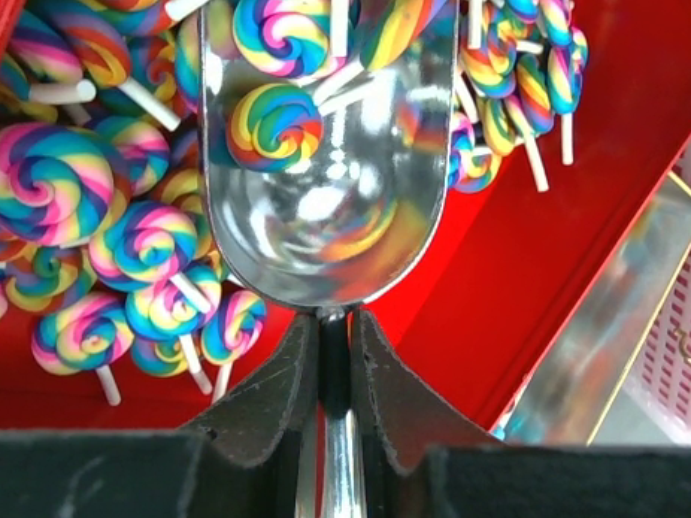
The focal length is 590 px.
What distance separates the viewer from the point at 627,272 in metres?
0.318

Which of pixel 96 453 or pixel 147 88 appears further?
pixel 147 88

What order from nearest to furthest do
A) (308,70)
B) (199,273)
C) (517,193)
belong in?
(308,70) < (199,273) < (517,193)

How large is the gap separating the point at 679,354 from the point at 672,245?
0.078 m

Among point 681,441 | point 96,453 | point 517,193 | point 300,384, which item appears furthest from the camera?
point 681,441

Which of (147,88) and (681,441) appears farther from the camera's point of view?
(681,441)

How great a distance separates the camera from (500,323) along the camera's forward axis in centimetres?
22.7

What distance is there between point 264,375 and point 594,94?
0.168m

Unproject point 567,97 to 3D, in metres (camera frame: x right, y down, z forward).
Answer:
(0.074, -0.054, 0.192)

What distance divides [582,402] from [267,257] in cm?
25.9

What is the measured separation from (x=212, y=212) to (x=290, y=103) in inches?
1.11

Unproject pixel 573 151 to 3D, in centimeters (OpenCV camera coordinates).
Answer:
(8.2, -3.9, 20.9)

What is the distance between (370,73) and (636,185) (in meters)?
0.109

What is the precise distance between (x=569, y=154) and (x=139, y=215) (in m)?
0.147

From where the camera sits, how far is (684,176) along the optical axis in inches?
10.99

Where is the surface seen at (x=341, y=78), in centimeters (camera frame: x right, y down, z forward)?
(-0.1, -4.0, 12.8)

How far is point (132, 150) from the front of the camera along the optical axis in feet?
0.490

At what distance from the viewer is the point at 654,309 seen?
11.85 inches

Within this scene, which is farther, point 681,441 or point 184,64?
point 681,441

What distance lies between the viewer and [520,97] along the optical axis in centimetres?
18.8

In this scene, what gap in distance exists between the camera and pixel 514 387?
0.204 m

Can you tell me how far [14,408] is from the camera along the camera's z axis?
0.561 ft

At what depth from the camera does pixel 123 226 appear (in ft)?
0.500
